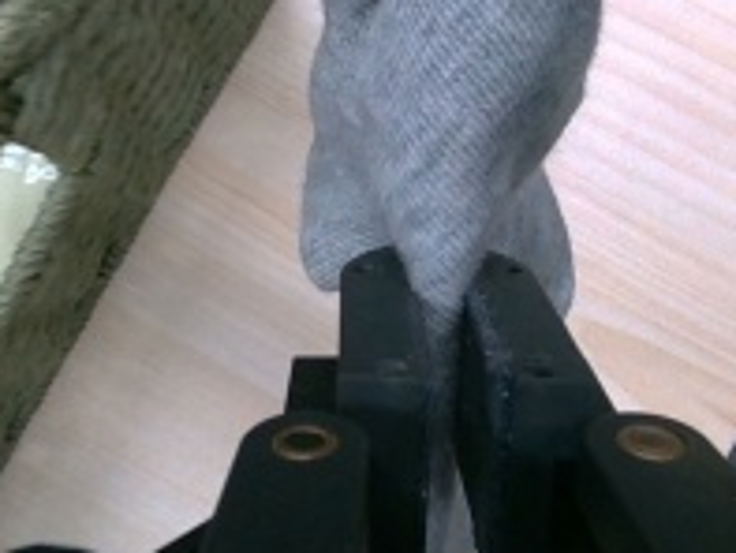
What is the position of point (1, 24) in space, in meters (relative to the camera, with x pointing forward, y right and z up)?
(0.131, -0.060, 0.041)

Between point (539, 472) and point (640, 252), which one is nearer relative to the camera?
point (539, 472)

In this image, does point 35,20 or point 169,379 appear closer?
point 35,20

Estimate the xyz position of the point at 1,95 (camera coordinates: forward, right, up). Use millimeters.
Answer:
(139, -64, 31)

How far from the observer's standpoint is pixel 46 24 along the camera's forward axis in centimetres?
14.0

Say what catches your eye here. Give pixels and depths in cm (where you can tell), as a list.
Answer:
- woven basket (125,39): 17.2 cm
- grey sock (450,50)

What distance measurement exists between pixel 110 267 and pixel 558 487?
0.632ft

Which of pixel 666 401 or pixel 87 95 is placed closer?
pixel 87 95

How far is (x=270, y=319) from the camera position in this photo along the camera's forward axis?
251mm

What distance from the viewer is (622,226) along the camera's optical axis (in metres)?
0.251

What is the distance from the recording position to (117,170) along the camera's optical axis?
20.6cm

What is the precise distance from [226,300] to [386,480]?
0.178 m

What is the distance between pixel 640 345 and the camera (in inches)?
9.85

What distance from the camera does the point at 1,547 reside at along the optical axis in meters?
0.249

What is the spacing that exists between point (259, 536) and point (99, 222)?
17.0cm

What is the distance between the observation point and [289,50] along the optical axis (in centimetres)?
25.2

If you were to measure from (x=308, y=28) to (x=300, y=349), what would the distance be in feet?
0.328

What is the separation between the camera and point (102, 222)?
21.7cm
